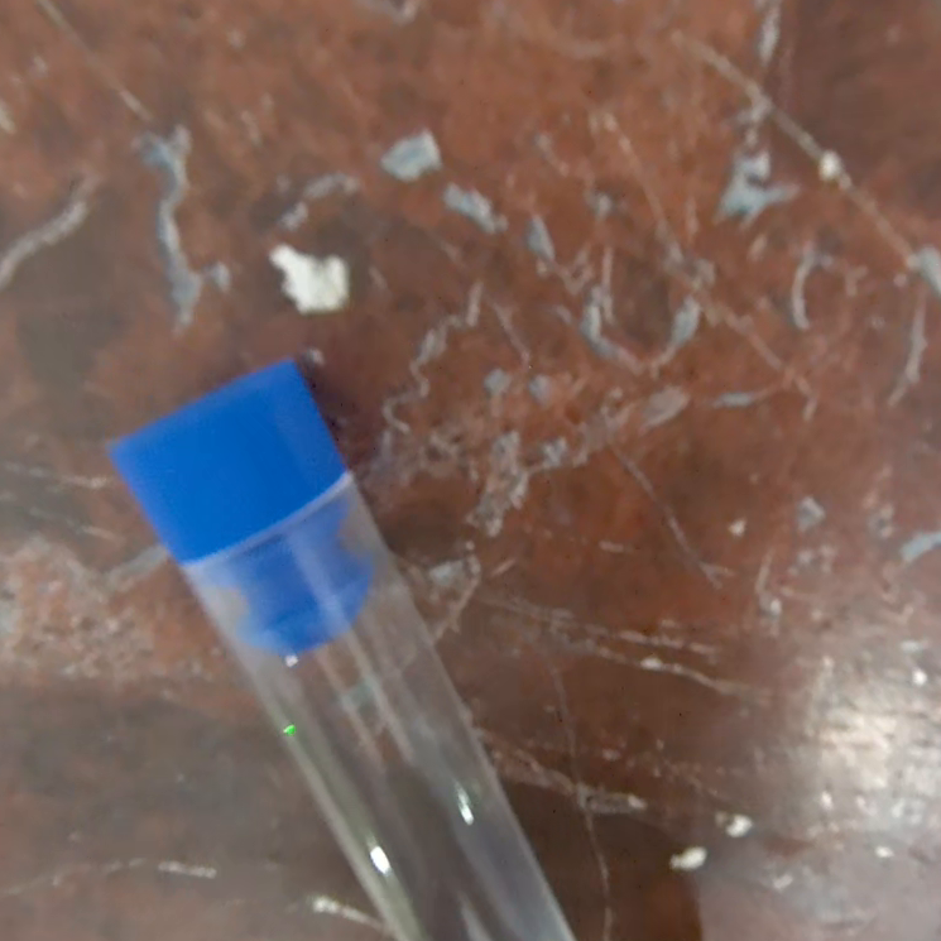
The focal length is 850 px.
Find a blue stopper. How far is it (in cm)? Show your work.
Location: (235, 474)
Edge pixels: (197, 399), (321, 643)
Size in pixels = √((321 − 197)² + (643 − 399)²) = 274 px
Actual size ≈ 2.3 cm
Distance from the camera = focal length × actual size / size in pixels = 850 × 2.3 / 274 = 7.1 cm
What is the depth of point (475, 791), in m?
0.087
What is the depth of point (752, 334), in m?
0.072
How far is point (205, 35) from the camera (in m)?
0.066
